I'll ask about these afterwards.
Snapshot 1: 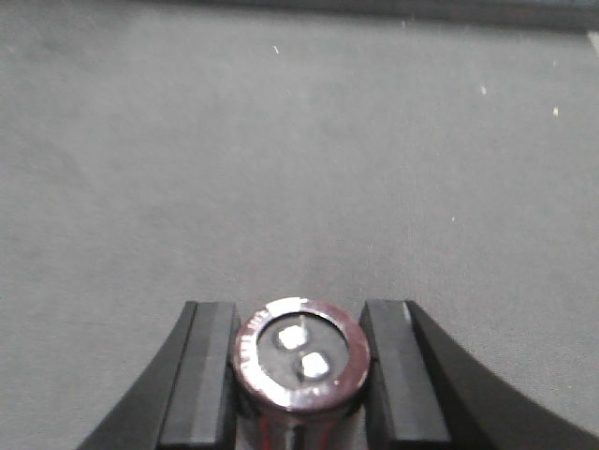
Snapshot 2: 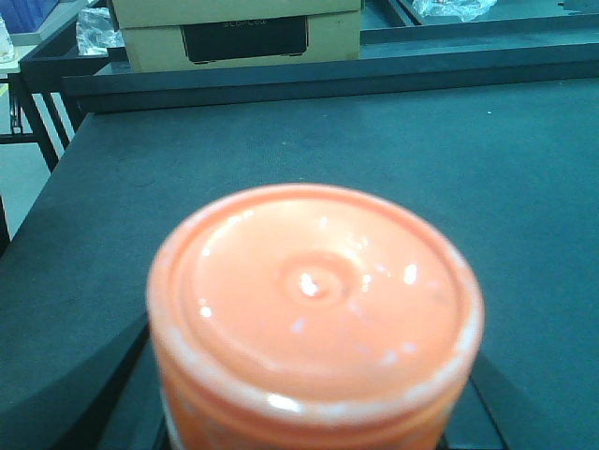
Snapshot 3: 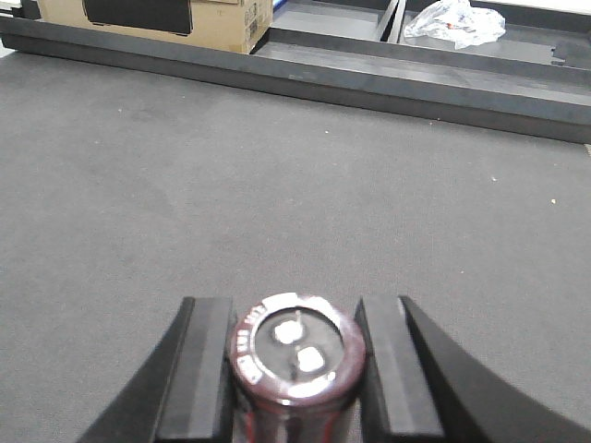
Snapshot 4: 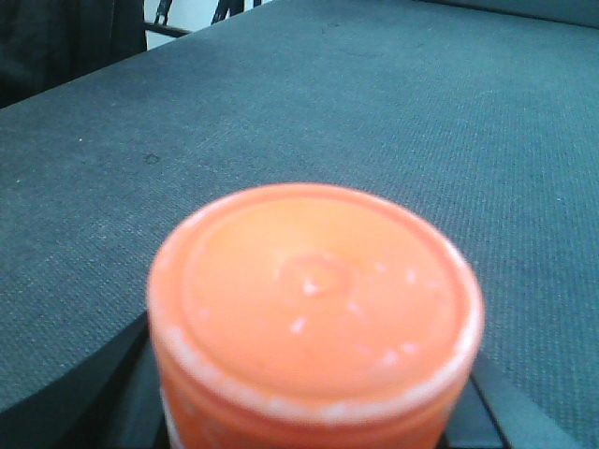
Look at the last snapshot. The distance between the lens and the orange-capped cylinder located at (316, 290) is 2.9 inches.
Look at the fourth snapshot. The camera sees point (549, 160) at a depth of 11.0 inches.
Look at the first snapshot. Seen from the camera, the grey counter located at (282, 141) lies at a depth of 23.2 inches.
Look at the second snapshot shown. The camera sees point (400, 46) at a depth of 43.6 inches.
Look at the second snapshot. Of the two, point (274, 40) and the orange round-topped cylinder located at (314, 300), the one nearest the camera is the orange round-topped cylinder located at (314, 300).
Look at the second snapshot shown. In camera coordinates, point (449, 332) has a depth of 3.0 inches.
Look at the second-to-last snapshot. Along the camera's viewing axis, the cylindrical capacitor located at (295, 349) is 3.8 inches out.
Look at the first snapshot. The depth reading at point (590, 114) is 25.2 inches.
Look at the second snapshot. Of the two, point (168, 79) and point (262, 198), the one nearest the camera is point (262, 198).
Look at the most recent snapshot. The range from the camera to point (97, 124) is 11.7 inches.
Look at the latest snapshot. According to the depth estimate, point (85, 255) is 7.7 inches from the camera.
